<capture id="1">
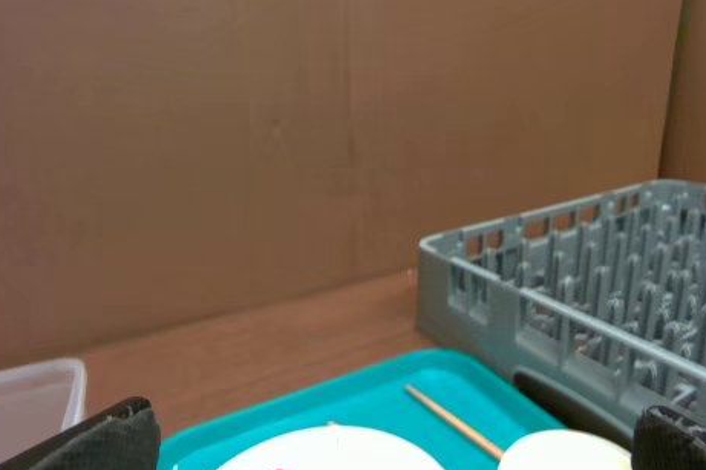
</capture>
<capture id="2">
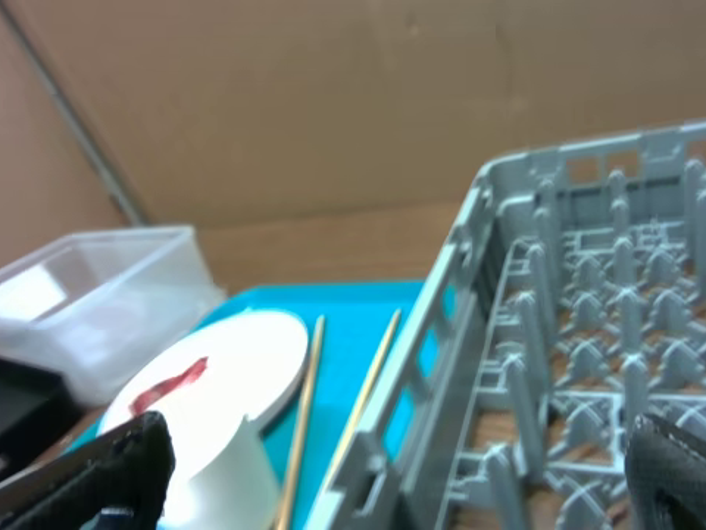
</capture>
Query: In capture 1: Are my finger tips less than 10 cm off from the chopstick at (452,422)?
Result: No.
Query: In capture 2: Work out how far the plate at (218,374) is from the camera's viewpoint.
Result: Approximately 42.9 cm.
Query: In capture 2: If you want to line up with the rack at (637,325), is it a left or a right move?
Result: Looks like right.
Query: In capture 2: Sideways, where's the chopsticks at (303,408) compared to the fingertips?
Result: I'd say 7.4 cm to the left.
